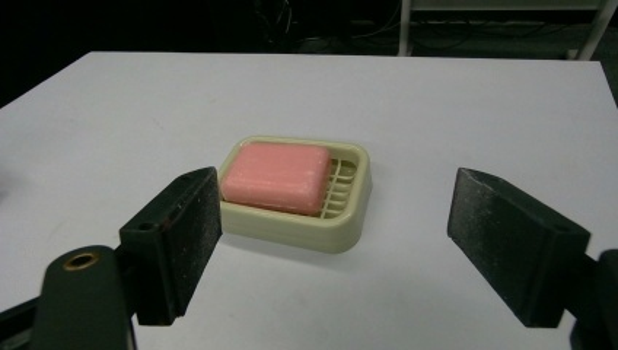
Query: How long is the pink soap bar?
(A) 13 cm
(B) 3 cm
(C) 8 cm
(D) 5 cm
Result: (C)
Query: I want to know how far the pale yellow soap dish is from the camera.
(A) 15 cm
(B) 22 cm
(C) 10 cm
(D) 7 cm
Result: (B)
